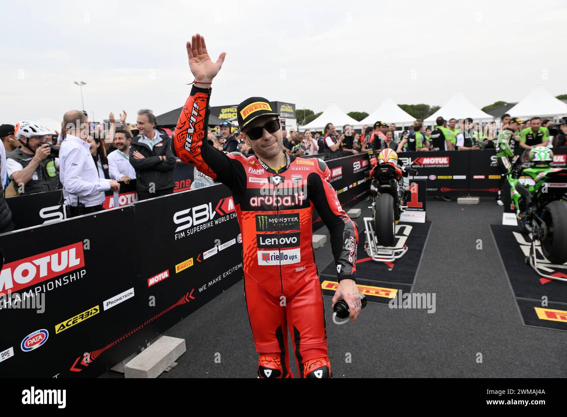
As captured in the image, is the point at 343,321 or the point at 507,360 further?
the point at 507,360

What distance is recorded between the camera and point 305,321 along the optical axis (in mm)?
2104

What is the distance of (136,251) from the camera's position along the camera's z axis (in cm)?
343

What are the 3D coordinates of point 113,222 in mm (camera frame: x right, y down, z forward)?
(-1468, 119, 3188)

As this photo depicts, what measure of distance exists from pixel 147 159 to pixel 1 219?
207 cm

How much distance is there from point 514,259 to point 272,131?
199 inches

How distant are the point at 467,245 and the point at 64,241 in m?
6.05

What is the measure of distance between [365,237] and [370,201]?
4.01 metres

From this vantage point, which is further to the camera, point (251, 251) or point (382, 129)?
point (382, 129)

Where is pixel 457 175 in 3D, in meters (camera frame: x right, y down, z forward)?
(4.91, -0.93, 10.41)

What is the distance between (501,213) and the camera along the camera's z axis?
8.62 meters

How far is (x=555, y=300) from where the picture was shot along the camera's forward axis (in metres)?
4.15

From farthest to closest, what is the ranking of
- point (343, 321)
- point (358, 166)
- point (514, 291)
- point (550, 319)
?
point (358, 166), point (514, 291), point (550, 319), point (343, 321)

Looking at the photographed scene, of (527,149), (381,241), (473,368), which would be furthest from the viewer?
(527,149)

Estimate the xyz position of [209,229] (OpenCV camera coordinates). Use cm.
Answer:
(-90, 25, 450)

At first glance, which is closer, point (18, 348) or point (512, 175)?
point (18, 348)

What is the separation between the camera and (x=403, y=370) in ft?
10.0

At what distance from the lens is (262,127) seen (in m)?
2.07

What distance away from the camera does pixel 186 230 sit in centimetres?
412

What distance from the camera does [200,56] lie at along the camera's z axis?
1.86 metres

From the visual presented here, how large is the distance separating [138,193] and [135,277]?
1.97 metres

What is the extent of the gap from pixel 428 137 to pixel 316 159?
13485 mm

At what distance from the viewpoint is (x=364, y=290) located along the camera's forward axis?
15.4ft
